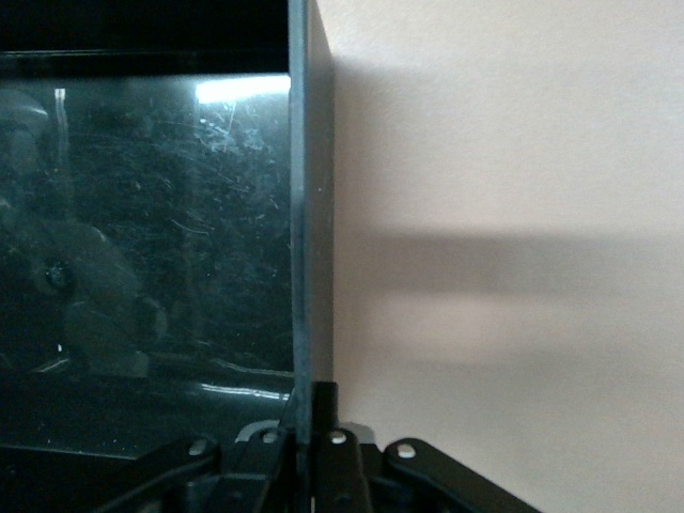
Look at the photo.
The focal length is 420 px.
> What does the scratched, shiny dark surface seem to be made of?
Glossy plastic, possibly acrylic
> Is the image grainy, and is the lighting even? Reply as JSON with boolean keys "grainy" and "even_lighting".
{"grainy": true, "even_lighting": false}
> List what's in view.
A dark box-like object with a scratched, reflective inside, a plain pale surface with soft shadows, and black gripper parts with silver screws at the bottom.
> does the spot @ (x=305, y=213) exceed 6 centimetres in distance from the camera
Answer in JSON.
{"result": true}
